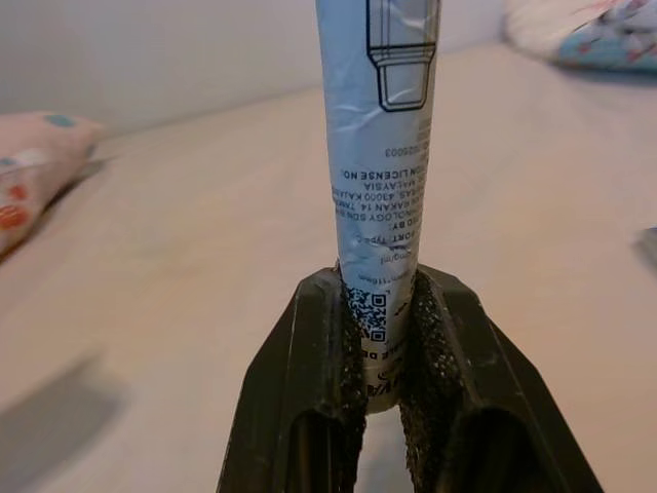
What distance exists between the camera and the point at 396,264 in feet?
0.238

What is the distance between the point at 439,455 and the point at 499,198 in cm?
31.0

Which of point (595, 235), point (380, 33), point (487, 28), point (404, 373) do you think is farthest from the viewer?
point (487, 28)

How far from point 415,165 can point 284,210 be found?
1.212 ft

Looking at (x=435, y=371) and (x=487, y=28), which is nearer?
(x=435, y=371)

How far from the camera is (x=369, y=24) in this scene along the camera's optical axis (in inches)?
2.37

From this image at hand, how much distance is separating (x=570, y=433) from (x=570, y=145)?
39.9 cm

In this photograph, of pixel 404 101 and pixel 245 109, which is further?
pixel 245 109

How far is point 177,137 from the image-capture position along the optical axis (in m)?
0.830

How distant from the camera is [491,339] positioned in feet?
0.219

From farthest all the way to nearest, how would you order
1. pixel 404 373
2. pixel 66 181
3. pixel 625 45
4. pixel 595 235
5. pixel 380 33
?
pixel 66 181, pixel 625 45, pixel 595 235, pixel 404 373, pixel 380 33

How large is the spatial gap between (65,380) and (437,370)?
30.7 cm

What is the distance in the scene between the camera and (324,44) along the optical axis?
65 millimetres

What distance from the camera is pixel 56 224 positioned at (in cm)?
57.4

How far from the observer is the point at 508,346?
6.6cm

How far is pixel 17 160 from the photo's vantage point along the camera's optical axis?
55.3cm

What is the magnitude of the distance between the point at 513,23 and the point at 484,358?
2.971 ft

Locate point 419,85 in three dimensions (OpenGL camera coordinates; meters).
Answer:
(0.014, 0.024, -0.063)

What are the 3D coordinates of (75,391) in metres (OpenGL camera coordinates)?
(-0.166, -0.099, -0.274)

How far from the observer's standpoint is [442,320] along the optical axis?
2.75 inches

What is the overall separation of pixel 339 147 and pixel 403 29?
0.064 ft

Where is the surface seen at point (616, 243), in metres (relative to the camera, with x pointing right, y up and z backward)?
(0.181, -0.001, -0.260)

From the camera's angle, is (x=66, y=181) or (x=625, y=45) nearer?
(x=625, y=45)
